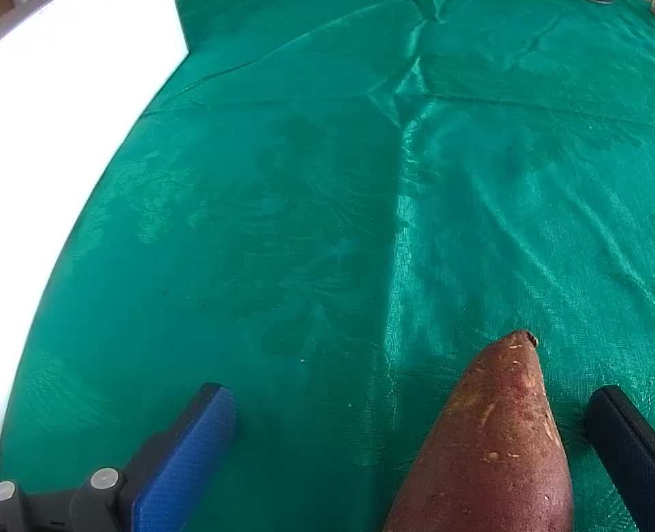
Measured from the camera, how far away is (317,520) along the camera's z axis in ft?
0.314

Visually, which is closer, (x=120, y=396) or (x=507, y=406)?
(x=507, y=406)

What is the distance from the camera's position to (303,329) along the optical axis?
0.131 m

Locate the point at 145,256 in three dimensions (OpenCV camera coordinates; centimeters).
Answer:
(-7.6, -0.4, 16.2)

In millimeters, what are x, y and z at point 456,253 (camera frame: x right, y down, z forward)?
(44, -4, 139)

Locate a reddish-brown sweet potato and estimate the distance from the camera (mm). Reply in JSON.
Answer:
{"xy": [476, 520], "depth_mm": 61}

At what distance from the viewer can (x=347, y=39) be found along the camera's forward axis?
0.845 feet

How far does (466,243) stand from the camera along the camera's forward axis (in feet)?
0.461

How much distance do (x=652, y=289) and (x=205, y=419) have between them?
14.9 centimetres

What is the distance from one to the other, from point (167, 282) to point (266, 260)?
0.040 meters

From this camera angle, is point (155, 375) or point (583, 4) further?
point (583, 4)

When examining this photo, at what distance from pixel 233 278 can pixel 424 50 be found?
188 mm

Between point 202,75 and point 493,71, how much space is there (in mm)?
188

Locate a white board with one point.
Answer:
(7,146)

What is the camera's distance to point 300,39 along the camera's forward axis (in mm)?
267

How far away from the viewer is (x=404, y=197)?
0.517 ft

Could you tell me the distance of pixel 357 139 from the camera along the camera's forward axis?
0.185 m

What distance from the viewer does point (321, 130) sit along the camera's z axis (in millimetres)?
193

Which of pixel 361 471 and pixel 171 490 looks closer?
pixel 171 490
